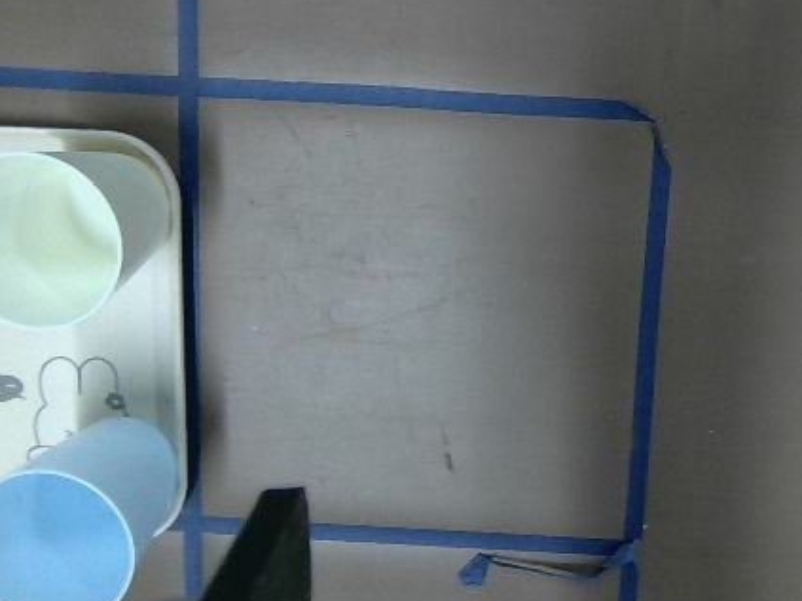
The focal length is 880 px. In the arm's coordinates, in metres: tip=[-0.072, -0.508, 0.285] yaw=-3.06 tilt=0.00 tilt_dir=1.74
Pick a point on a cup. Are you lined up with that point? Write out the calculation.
Cup: at (59, 535)
Spot straight below the gripper: (544, 234)
Gap right in the image ≈ -0.247 m
Gap up in the image ≈ -0.142 m
Image right, in the arm's axes = (cos(yaw), sin(yaw)) = (cos(-3.06), sin(-3.06)) = (-0.997, -0.082)
Image up, in the arm's axes = (-sin(yaw), cos(yaw)) = (0.082, -0.997)
Move = gap right × image right + gap up × image up = -0.247 × (-0.997, -0.082) + (-0.142) × (0.082, -0.997) = (0.235, 0.162) m
New position = tip + move = (-0.072, -0.508) + (0.235, 0.162) = (0.163, -0.346) m
Length of the move = √(0.235² + 0.162²) = 0.285 m
Lined up (within 0.02 m)? 0.285 ≥ 0.02, so no
